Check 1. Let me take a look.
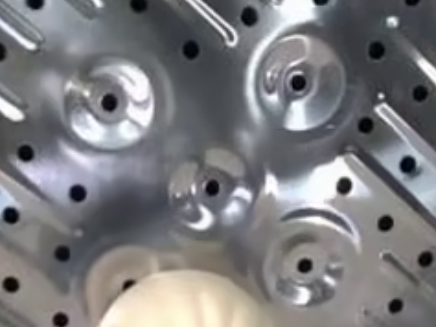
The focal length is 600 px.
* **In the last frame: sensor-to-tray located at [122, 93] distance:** 9 inches
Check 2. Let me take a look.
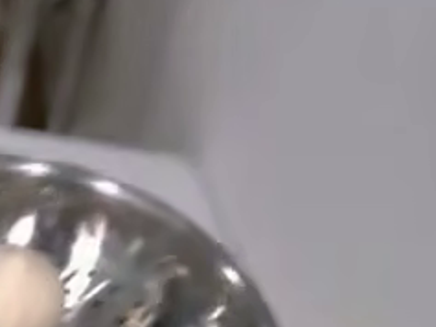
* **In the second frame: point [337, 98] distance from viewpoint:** 26 inches
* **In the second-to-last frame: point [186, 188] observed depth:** 9 inches
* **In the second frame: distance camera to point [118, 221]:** 18 inches
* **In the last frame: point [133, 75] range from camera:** 52 inches
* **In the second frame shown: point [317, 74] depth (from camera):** 28 inches
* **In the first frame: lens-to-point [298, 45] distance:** 9 inches
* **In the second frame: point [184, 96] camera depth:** 42 inches
